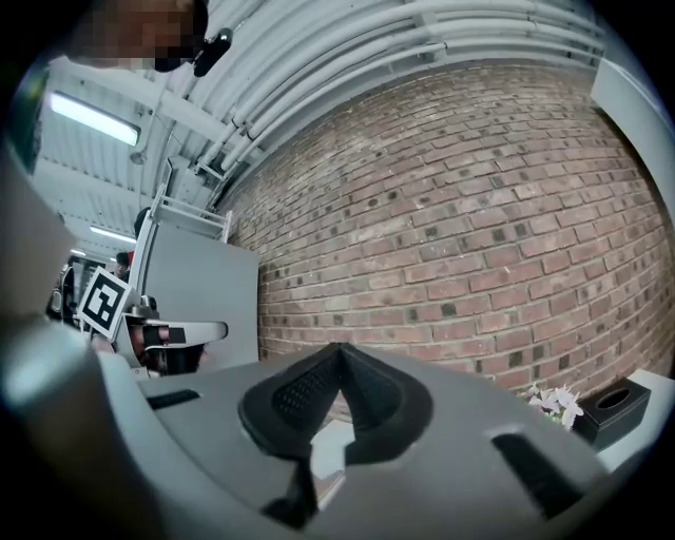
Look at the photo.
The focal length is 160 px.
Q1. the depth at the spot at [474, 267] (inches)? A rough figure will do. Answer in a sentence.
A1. The distance between the camera and the spot at [474, 267] comes out to 15 inches.

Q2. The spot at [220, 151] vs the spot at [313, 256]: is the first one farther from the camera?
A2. yes

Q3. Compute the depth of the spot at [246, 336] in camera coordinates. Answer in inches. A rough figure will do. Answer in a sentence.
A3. Looking through the camera, the spot at [246, 336] is about 25 inches away.

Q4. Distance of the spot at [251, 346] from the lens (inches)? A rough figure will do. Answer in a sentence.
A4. The spot at [251, 346] appears at a camera distance of 26 inches.

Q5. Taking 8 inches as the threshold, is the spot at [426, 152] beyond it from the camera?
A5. yes

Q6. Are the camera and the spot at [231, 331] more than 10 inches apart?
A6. yes

